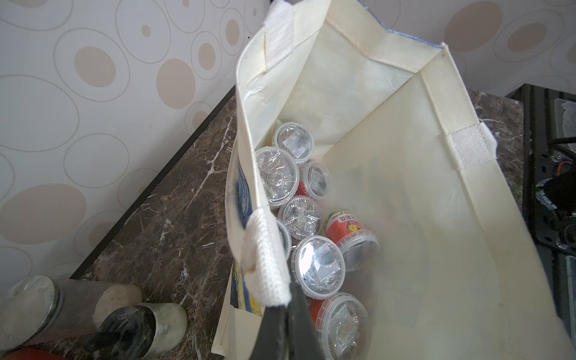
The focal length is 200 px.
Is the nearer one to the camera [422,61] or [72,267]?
[422,61]

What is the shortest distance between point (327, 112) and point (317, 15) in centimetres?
13.5

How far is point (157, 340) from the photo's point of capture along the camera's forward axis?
27.2 centimetres

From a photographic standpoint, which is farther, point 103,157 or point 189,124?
point 189,124

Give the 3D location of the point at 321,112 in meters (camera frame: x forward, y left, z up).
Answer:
(0.300, -0.053, 0.093)

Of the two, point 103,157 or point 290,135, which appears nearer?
point 290,135

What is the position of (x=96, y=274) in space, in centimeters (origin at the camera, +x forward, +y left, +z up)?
(38.8, 36.5, -17.3)

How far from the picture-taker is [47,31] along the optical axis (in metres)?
0.278

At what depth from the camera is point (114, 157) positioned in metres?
0.411

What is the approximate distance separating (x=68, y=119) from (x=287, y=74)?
38.2 centimetres

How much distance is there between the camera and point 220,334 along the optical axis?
0.316 metres

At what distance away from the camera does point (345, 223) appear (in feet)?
0.962

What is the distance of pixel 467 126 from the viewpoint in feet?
0.602

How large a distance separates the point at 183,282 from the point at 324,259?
10.88 inches

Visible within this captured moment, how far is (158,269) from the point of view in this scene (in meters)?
0.384

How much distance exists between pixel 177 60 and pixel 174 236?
363 millimetres

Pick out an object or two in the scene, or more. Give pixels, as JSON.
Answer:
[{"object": "bag", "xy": [405, 218]}]

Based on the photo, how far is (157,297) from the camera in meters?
0.364
